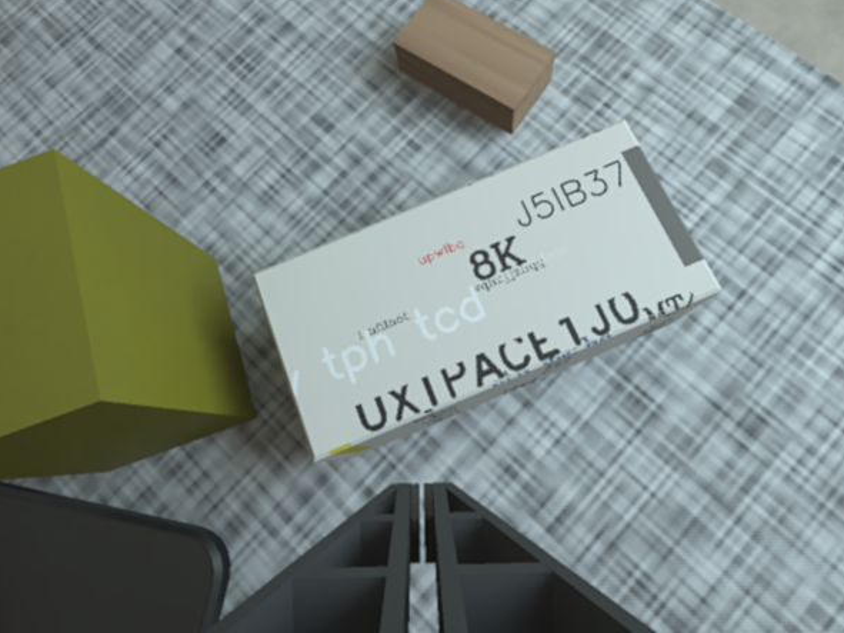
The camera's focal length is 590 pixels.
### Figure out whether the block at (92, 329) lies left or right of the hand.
left

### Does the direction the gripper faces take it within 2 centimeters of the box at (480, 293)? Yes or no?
no

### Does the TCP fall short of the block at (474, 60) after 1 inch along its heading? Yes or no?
yes

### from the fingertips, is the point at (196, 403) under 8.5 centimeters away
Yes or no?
yes

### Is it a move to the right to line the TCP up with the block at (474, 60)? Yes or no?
yes

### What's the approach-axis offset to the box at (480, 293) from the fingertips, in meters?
0.017 meters

